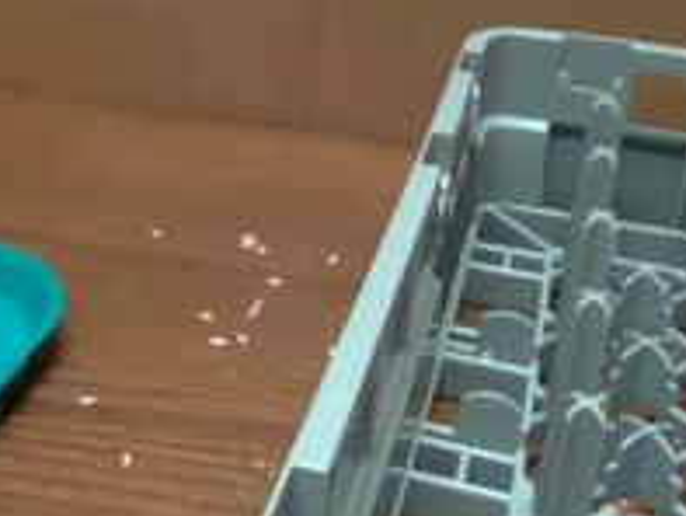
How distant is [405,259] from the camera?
12.58 inches

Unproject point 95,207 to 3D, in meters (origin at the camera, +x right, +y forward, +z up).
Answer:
(-0.122, 0.548, 0.025)

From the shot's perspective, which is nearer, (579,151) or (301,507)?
(301,507)

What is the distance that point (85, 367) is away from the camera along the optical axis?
1.427 feet

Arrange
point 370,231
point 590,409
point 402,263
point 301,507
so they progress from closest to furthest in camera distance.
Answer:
point 301,507 < point 590,409 < point 402,263 < point 370,231

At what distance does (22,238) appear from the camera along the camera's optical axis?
518 millimetres

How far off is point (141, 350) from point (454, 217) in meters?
0.133

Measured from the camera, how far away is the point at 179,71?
25.44 inches

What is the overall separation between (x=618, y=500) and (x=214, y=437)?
13.7 centimetres

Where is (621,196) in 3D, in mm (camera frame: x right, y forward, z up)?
(123, 512, 28)

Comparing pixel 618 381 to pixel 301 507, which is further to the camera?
pixel 618 381

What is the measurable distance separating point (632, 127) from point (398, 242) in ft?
0.705

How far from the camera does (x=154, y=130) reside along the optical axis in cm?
63.3

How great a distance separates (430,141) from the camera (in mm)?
389

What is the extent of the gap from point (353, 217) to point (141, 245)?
10.7cm

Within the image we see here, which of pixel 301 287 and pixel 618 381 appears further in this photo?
pixel 301 287

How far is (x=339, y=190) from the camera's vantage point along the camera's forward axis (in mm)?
586

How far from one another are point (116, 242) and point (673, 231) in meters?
0.247

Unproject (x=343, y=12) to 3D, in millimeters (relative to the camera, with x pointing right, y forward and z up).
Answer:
(-1, 609, 134)

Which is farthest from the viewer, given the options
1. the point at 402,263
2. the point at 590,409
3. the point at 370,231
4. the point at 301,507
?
the point at 370,231

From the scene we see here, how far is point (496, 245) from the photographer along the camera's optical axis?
49.8cm

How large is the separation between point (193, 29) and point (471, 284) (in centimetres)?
25.1

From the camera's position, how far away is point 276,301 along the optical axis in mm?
486
